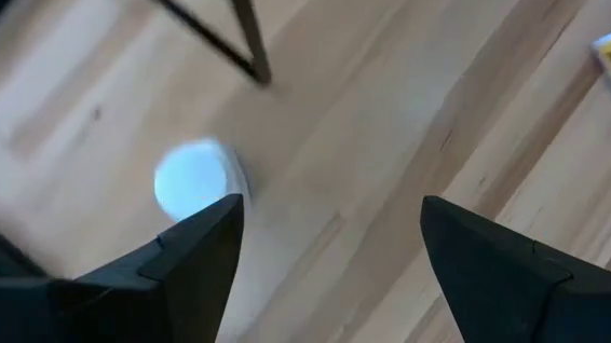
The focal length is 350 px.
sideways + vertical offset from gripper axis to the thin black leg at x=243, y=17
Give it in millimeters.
45 millimeters to the left, 59 millimeters up

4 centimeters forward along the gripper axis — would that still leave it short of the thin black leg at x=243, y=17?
yes

